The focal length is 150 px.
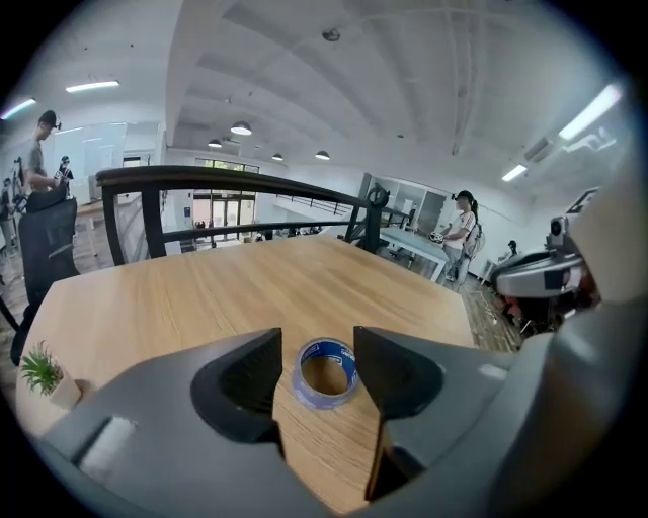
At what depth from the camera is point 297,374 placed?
0.155 meters

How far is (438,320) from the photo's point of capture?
37.1 centimetres

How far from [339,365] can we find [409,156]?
631.4 cm

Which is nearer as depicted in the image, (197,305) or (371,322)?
(197,305)

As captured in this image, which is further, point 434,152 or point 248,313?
point 434,152

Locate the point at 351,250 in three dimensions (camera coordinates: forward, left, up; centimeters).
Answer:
(77.1, -16.1, 3.4)

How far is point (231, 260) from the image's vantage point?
435mm

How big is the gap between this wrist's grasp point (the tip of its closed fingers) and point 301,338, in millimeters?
180

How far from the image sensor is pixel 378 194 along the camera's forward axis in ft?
3.282

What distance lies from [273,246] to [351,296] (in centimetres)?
37.0

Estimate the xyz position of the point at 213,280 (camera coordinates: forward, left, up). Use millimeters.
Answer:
(333, 267, -59)

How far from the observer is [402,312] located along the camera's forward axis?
0.383m

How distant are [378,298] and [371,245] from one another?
0.682m

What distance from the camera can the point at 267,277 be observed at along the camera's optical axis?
0.402 m

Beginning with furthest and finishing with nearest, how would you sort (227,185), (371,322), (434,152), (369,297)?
(434,152) > (227,185) > (369,297) > (371,322)

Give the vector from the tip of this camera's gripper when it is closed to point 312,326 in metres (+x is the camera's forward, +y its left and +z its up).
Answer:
(0.179, 0.024, -0.085)

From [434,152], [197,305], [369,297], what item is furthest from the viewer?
[434,152]

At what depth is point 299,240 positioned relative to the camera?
2.431ft

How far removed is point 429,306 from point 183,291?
0.692 meters

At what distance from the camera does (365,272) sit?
1.850 feet

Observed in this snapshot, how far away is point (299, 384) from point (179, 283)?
1.151ft

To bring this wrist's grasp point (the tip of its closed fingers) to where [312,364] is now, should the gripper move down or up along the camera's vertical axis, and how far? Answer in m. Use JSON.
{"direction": "down", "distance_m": 0.115}

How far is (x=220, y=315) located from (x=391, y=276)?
0.577 metres

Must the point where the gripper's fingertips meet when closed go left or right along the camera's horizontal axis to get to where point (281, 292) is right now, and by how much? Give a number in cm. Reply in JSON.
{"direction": "left", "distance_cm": 10.1}

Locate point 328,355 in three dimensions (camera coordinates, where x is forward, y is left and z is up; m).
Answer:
(0.221, -0.013, -0.159)

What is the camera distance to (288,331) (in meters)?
0.264

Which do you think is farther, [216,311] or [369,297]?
[369,297]
